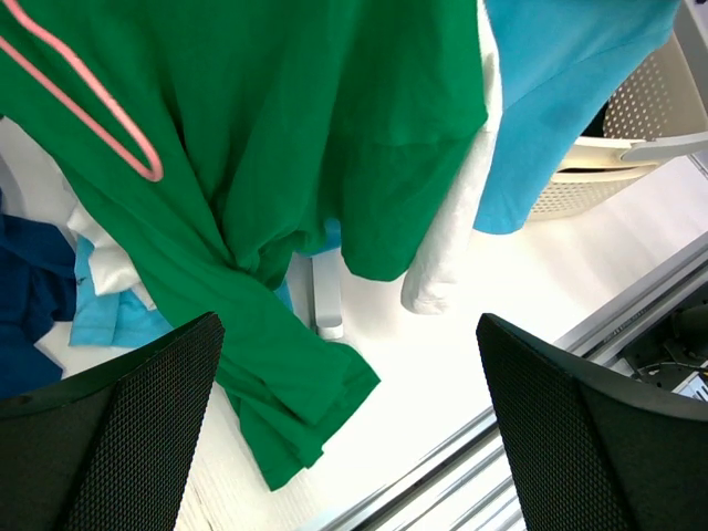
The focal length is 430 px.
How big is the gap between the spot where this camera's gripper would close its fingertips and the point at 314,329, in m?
0.33

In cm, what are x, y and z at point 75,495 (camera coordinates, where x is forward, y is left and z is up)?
(7.3, 4.8, -3.9)

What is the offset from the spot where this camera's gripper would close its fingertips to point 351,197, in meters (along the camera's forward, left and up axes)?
(0.089, 0.001, 0.059)

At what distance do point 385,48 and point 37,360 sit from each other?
440mm

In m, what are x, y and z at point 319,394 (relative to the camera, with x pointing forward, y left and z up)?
(0.420, 0.036, -0.122)

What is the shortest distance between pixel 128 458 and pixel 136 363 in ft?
0.07

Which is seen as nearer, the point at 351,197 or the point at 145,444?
the point at 145,444

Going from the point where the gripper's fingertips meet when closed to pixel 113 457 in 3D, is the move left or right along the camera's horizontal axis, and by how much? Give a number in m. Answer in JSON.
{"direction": "left", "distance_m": 0.046}

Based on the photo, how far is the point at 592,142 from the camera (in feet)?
1.25

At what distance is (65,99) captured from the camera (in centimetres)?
25.2

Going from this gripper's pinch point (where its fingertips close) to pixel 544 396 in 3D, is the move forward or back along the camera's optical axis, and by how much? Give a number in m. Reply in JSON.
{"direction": "back", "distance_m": 0.049}

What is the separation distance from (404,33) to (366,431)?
0.40 meters

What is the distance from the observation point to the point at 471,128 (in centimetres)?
18.6

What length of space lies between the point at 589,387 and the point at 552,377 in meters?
0.01

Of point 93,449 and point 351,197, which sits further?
point 351,197

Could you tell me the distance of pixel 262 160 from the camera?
0.756 ft

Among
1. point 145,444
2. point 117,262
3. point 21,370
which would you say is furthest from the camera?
point 21,370

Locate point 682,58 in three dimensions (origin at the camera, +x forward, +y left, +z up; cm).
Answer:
(47.8, -36.5, 23.7)

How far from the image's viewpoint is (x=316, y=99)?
0.611ft

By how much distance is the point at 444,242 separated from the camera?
26.0 cm

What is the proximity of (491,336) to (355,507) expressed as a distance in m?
0.37

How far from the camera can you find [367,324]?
493 mm

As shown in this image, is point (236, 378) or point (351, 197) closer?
point (351, 197)

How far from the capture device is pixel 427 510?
439 millimetres

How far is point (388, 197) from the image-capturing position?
22.1 cm

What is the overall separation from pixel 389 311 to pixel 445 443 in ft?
0.51

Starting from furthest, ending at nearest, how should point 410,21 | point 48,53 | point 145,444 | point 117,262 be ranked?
point 117,262
point 48,53
point 410,21
point 145,444
